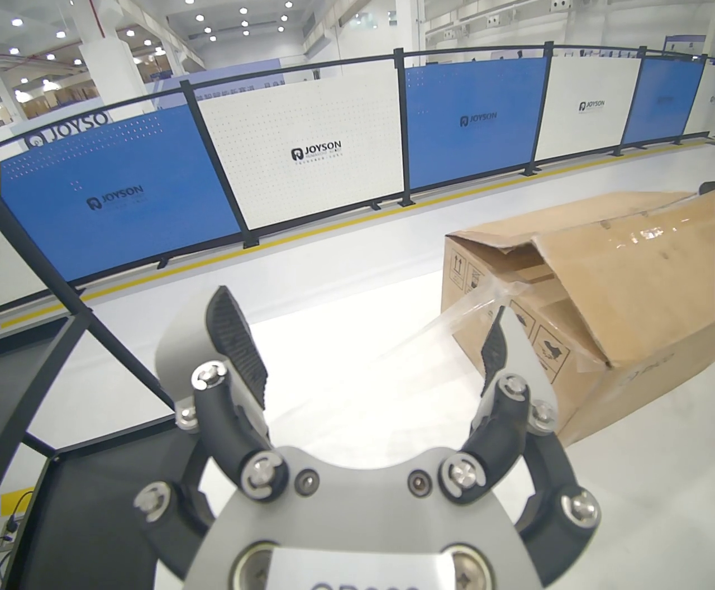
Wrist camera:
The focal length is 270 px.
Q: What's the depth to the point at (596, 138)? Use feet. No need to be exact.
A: 10
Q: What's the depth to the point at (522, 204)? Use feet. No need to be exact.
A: 7
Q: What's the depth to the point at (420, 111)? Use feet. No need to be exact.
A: 7
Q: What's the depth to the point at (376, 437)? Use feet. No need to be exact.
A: 1
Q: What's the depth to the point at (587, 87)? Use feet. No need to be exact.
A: 8
